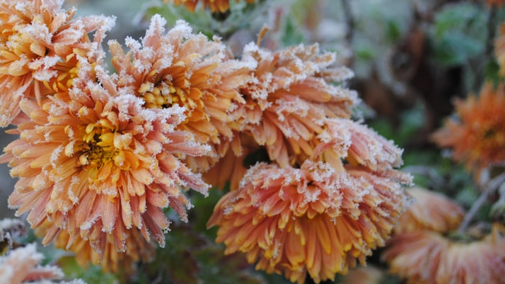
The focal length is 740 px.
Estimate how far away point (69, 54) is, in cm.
20.6
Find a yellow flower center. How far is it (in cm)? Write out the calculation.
Pixel: (100, 154)
Edges: (99, 120), (101, 184)
Size in the image = sqrt((101 - 99)^2 + (184 - 120)^2) = 64 px
Real size: about 1.7 cm
Distance from the camera = focal length * real size / size in the image = 740 * 1.7 / 64 = 19.7 cm
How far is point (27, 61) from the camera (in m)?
0.205
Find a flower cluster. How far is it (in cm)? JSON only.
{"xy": [178, 134], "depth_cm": 20.1}
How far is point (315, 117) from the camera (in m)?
0.228
